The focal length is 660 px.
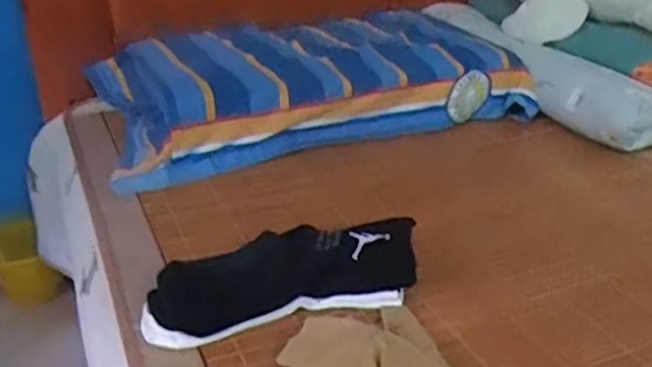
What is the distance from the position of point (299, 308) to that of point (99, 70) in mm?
733

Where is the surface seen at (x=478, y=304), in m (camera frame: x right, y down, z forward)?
(0.145, 0.114, 0.629)

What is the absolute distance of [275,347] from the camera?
0.596 metres

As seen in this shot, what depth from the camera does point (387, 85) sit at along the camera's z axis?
3.230ft

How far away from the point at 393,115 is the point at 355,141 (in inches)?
2.85

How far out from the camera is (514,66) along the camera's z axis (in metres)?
1.071

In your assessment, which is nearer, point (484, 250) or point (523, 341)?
point (523, 341)

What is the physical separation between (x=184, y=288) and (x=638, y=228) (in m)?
0.512

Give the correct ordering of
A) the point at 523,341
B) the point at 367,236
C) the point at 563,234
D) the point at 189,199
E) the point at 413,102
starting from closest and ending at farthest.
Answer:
the point at 523,341
the point at 367,236
the point at 563,234
the point at 189,199
the point at 413,102

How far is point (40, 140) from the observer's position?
114.9cm

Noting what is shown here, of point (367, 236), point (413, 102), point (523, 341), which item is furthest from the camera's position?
point (413, 102)

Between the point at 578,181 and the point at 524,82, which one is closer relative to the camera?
the point at 578,181

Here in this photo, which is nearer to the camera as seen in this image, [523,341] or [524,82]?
[523,341]

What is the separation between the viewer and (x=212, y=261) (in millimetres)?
640

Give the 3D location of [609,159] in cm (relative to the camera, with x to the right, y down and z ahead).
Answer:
(40.2, -3.5, 93.9)

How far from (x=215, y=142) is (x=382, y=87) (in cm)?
26.1

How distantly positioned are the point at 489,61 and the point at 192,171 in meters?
0.505

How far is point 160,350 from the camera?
57.3 cm

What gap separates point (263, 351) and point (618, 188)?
531 millimetres

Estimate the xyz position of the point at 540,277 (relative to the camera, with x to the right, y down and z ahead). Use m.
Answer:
(0.216, 0.094, 0.669)

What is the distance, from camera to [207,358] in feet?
1.877

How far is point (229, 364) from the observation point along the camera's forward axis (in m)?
0.571

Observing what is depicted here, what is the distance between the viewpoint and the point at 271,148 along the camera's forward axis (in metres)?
0.935
